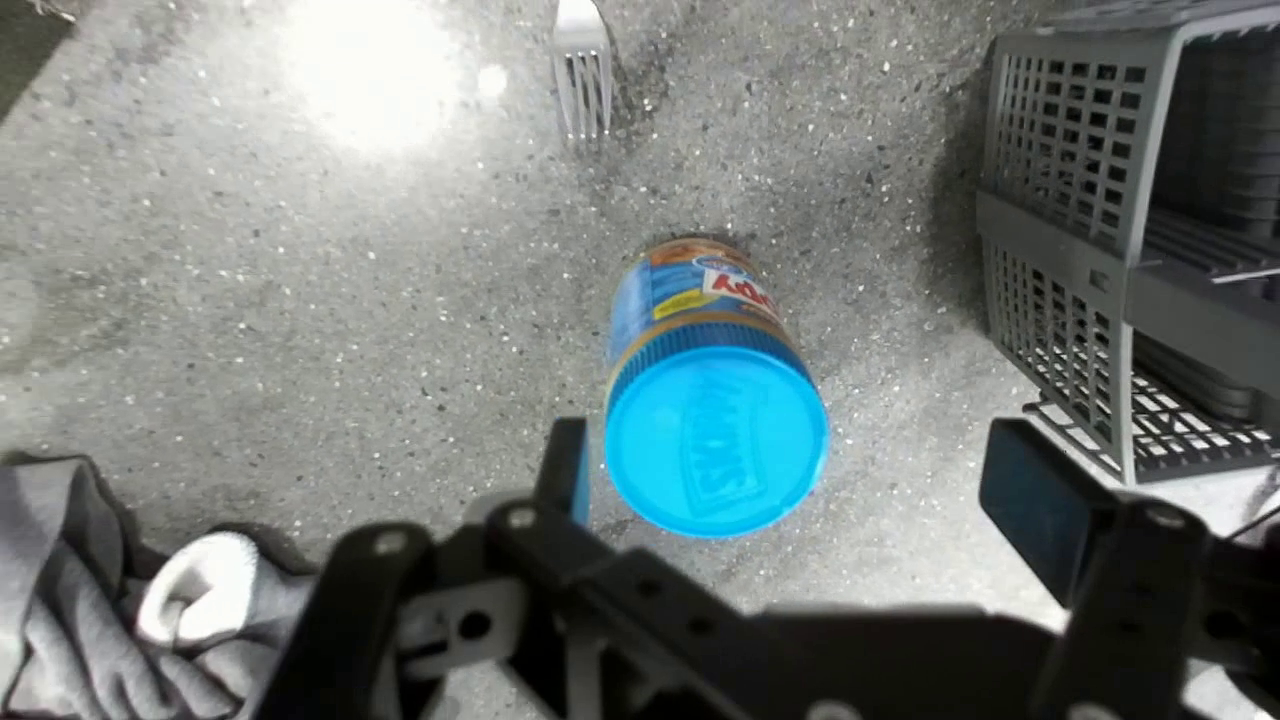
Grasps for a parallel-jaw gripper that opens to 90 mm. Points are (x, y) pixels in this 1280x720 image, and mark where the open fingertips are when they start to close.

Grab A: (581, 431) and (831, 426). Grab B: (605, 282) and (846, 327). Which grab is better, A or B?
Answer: A

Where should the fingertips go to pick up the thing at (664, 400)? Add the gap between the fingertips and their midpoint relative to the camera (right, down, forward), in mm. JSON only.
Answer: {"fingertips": [[579, 427], [836, 377]], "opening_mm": 90, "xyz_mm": [21, 14, 254]}

